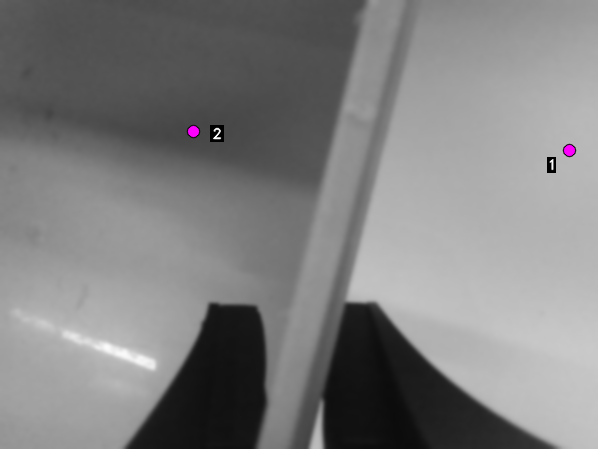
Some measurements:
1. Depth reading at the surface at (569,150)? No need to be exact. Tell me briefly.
From the lens, the surface at (569,150) is about 28 cm away.
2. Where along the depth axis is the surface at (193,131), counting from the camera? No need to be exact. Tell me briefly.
The depth of the surface at (193,131) is 19 cm.
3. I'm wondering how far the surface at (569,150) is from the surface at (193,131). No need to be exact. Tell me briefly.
The distance separating the surface at (193,131) and the surface at (569,150) is roughly 22 cm.
